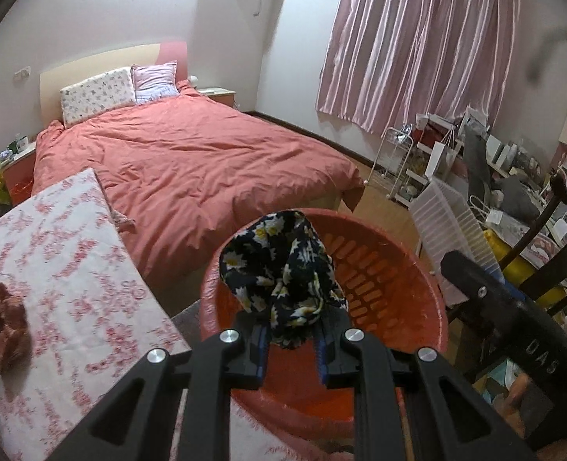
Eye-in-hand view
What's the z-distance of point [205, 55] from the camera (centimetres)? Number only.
192.7
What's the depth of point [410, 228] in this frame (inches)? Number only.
61.3
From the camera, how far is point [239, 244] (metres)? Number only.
0.108
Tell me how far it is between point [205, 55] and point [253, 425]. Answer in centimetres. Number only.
278.1
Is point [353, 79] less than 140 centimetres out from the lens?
No.
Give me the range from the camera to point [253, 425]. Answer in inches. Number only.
4.7
